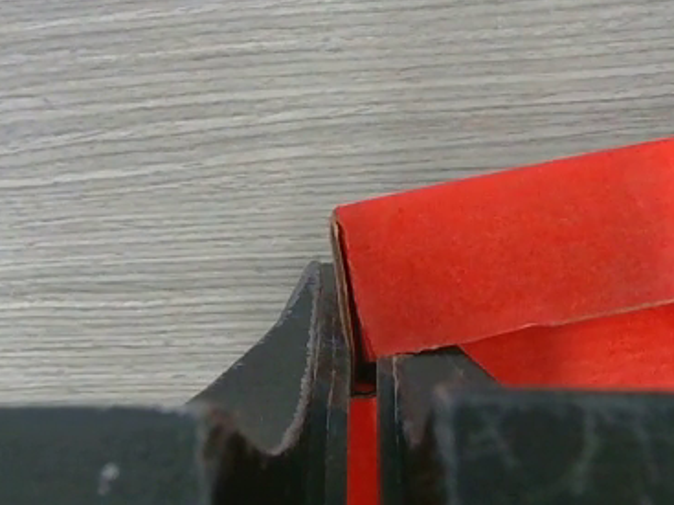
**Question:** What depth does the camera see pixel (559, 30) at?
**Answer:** 19.6 centimetres

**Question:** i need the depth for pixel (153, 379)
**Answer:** 19.4 centimetres

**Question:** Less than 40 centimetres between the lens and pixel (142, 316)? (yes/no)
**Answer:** yes

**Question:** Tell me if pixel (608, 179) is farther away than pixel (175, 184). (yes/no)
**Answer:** no

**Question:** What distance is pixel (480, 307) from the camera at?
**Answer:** 9.7 centimetres

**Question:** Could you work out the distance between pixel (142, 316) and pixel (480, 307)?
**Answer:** 12.4 centimetres

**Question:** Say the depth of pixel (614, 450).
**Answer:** 3.3 centimetres

